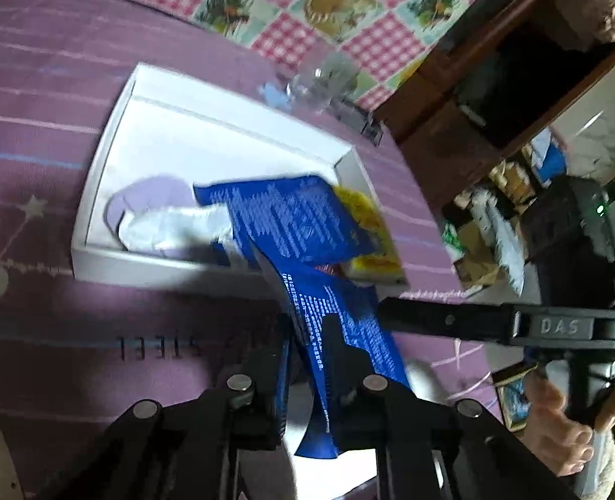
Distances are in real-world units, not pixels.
Operator: How much is the distance from point (287,445) to point (372,422)?
Robot: 2.6 in
Operator: whats closer to the camera point (357,387) or point (232,87)
Robot: Point (357,387)
Operator: Check: point (180,346) nearer than 4.9 in to camera? Answer yes or no.
Robot: No
Operator: Which one is more in the foreground, point (287,445) or point (372,422)?
Robot: Point (372,422)
